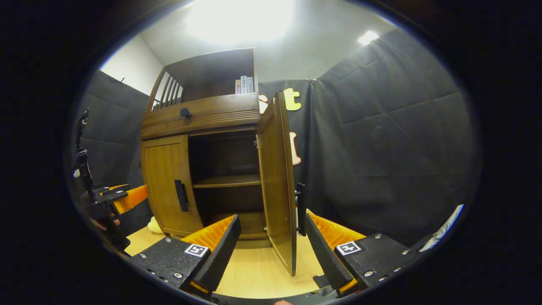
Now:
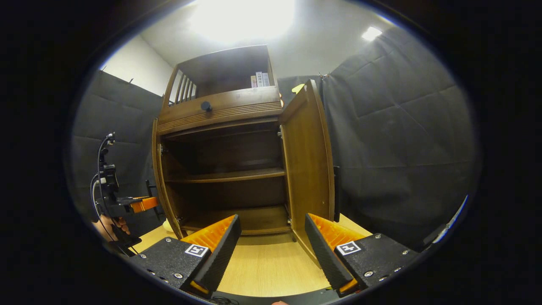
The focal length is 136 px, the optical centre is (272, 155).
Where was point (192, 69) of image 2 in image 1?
[178, 71]
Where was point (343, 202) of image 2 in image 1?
[326, 209]
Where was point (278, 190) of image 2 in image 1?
[256, 197]
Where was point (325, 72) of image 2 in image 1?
[315, 76]
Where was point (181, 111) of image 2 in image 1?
[163, 116]
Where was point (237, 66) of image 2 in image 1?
[223, 70]
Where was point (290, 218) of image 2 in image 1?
[266, 225]
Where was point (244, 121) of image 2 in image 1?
[221, 129]
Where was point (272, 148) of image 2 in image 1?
[253, 154]
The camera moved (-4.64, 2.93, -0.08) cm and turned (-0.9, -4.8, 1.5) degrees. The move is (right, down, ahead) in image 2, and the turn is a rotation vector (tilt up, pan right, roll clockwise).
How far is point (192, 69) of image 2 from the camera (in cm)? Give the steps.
In image 1: (178, 71)
Lens distortion: too large to triangulate
Estimated depth ~ 59.2 cm
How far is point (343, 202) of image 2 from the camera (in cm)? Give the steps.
In image 1: (326, 209)
Lens distortion: too large to triangulate
Estimated depth ~ 88.5 cm
